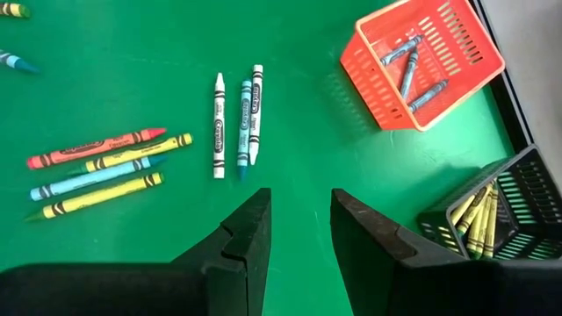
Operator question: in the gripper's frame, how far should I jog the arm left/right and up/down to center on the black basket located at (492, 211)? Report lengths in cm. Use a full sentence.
The in-plane displacement from the gripper axis to the black basket located at (492, 211) amounts to 23.0 centimetres to the right and 11.6 centimetres down.
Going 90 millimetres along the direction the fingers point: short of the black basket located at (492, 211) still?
yes
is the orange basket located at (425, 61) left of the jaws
no
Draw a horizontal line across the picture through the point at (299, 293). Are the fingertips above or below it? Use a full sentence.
In the picture, the fingertips are above the point at (299, 293).
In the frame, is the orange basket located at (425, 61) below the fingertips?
No.
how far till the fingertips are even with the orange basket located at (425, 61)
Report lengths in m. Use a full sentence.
Only counting the approach direction, the orange basket located at (425, 61) is forward of the fingertip plane by 0.262 metres.
